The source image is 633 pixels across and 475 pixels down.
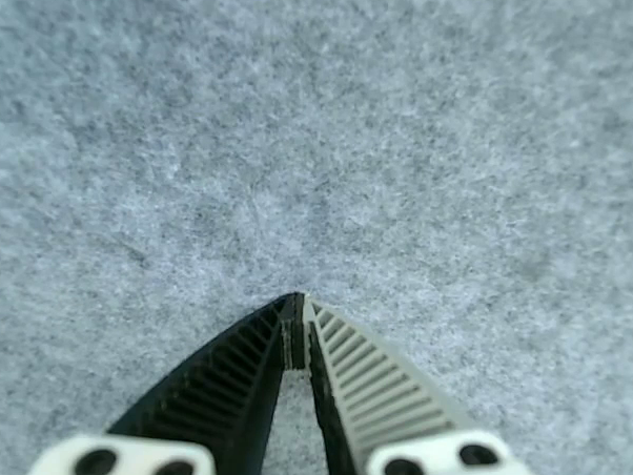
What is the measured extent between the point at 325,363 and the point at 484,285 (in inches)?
2.07

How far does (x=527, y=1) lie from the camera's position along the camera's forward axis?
107mm

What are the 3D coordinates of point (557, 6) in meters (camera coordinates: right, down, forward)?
(0.054, -0.052, 0.107)

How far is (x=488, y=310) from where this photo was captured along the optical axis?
0.141 meters

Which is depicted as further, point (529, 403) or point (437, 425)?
point (529, 403)

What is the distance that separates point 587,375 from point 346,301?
3.26 inches

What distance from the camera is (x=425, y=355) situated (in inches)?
5.79

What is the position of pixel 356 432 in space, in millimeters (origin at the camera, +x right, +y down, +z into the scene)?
(8, 40, 99)

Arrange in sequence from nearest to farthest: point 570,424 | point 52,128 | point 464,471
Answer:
point 464,471 → point 52,128 → point 570,424

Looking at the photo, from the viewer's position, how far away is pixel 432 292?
13.8cm

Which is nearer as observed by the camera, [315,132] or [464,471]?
[464,471]

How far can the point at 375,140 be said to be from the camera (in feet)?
0.391

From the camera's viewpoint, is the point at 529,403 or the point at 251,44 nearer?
the point at 251,44

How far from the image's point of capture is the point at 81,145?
12.0 cm

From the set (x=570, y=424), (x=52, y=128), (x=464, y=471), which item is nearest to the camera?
(x=464, y=471)

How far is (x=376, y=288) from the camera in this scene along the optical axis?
0.137 metres

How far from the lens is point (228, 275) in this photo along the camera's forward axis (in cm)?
13.4

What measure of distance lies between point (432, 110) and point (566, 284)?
0.066 metres

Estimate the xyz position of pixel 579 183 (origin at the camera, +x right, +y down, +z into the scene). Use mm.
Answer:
(69, -14, 125)

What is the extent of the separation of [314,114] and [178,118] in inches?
1.33

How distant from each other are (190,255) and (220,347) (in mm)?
26

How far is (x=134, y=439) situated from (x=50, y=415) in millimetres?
78

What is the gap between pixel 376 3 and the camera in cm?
10.8
